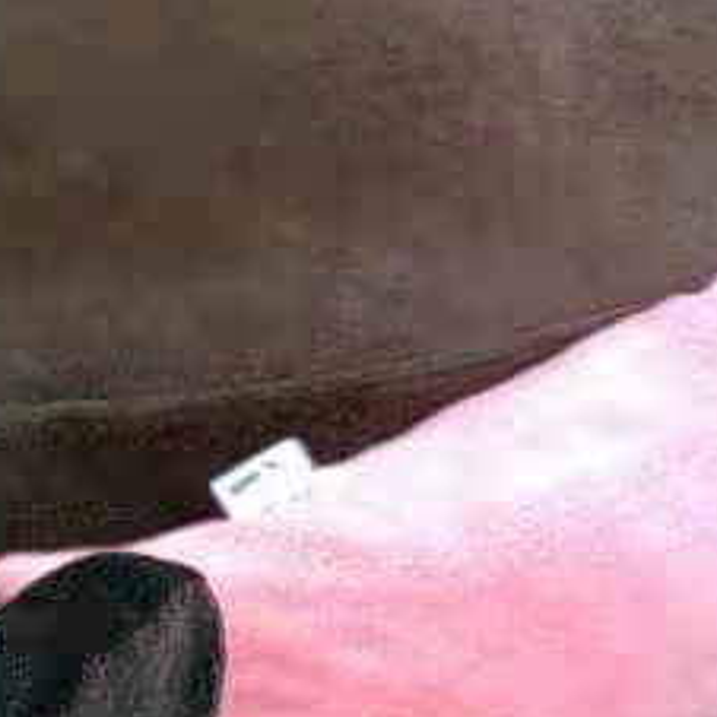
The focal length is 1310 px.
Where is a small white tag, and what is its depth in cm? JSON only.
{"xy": [255, 486], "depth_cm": 41.4}
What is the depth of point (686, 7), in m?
0.570
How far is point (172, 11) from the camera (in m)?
0.528
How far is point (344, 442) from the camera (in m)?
0.467
